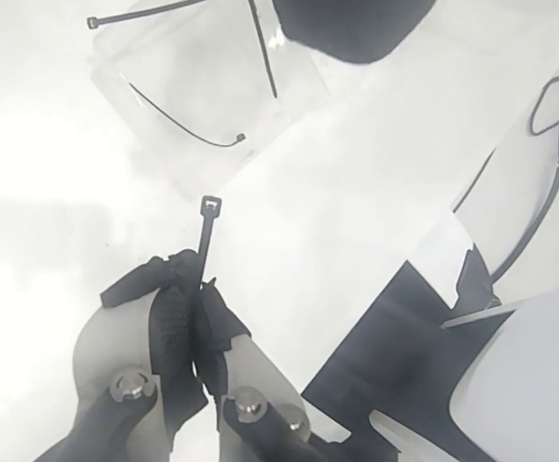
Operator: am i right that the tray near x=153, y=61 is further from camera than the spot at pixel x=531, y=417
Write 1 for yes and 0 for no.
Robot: 0
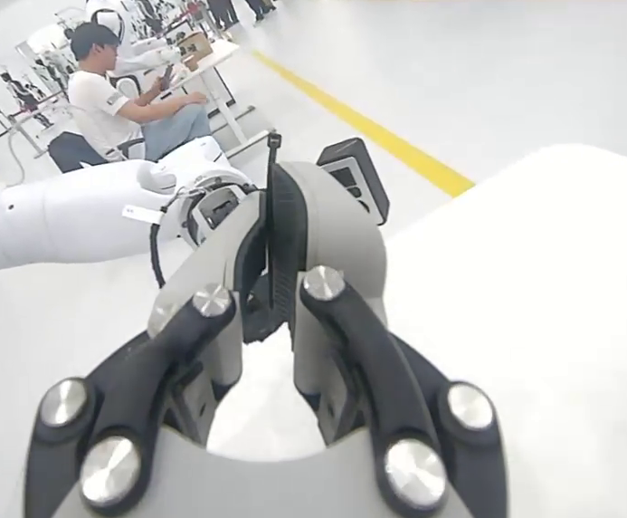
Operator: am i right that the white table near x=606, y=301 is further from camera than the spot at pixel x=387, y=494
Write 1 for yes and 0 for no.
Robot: 1
